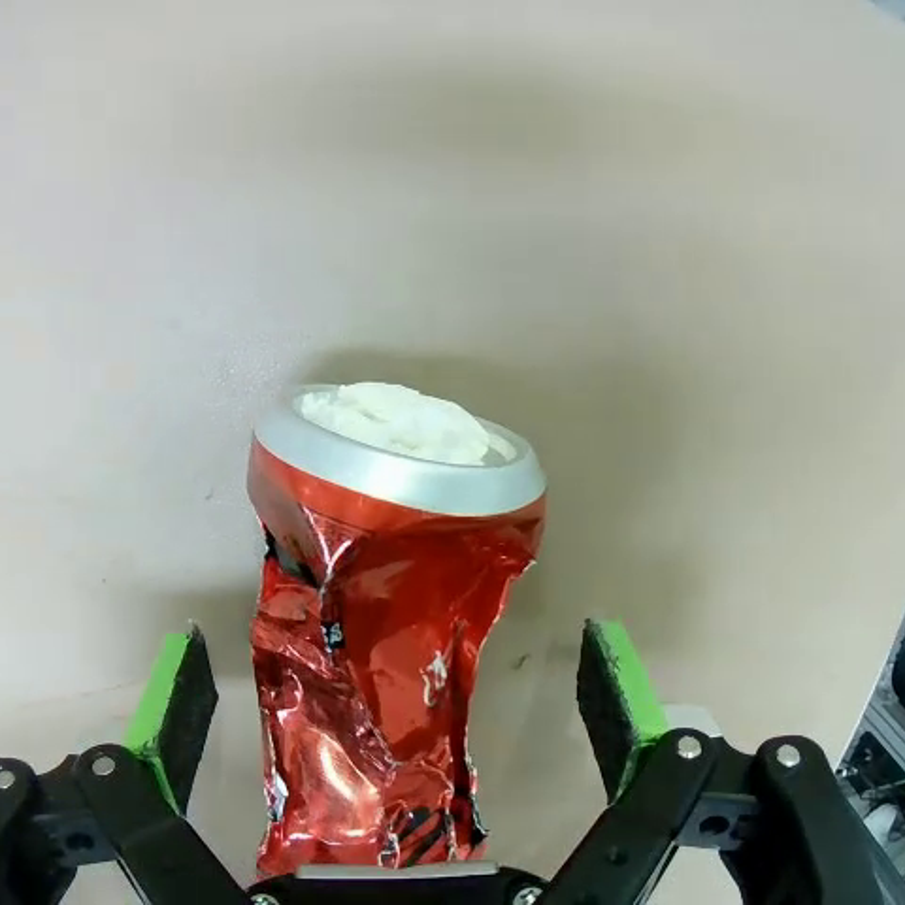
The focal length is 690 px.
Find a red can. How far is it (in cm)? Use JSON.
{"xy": [396, 557], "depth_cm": 10.5}
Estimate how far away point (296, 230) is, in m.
0.129
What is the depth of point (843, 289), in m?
0.132
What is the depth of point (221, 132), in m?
0.123
